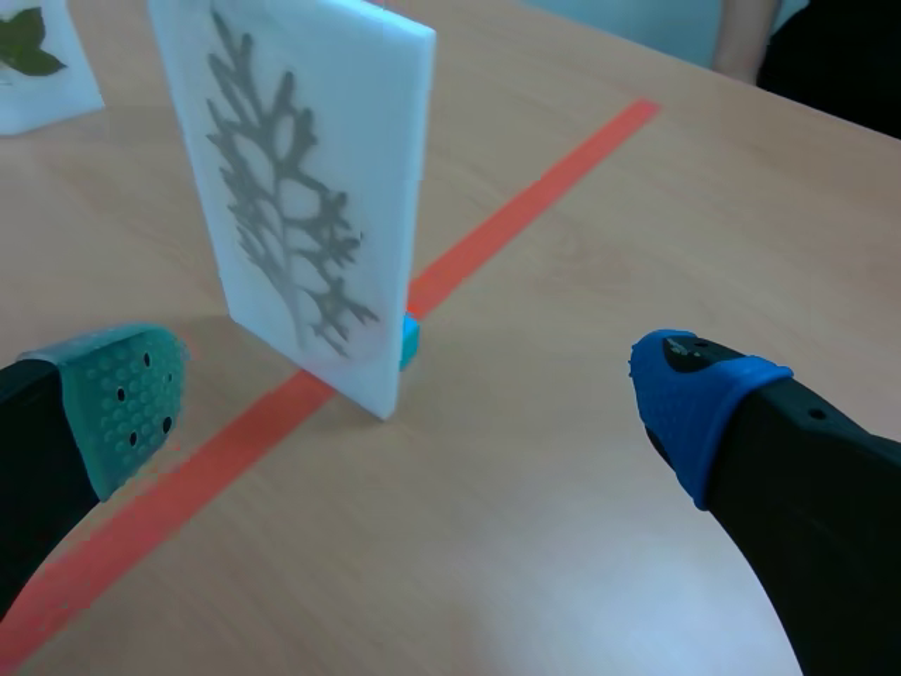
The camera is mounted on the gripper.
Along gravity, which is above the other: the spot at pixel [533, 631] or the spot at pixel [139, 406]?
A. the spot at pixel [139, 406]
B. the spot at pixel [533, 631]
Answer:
A
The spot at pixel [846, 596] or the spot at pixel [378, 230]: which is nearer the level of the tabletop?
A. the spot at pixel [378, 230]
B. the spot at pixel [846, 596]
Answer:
A
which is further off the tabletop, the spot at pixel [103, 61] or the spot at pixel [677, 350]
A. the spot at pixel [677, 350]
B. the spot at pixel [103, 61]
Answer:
A
